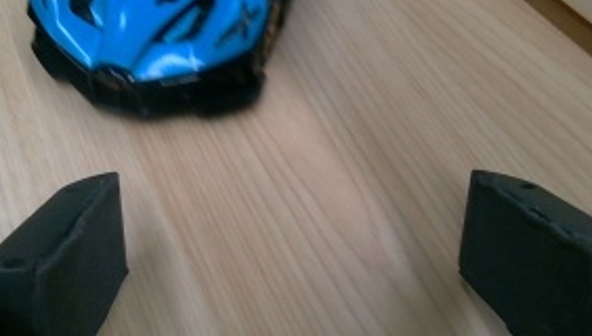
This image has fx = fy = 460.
Q: Checking: how far is the spot at pixel (x=141, y=177) from my camera right now? No need to be exact.
A: about 11 cm
Q: Depth order question: does the spot at pixel (x=433, y=11) come after the spot at pixel (x=590, y=145) going away from the camera? (yes/no)
A: yes
Q: How far into the scene is the spot at pixel (x=313, y=26), counting from the camera? No need to be exact.
A: about 14 cm
Q: Please tell me the depth of the spot at pixel (x=437, y=192) as seen from the camera. No need to be exact.
A: about 12 cm
Q: Distance of the spot at pixel (x=282, y=148) from camera < 5 cm? (yes/no)
A: no
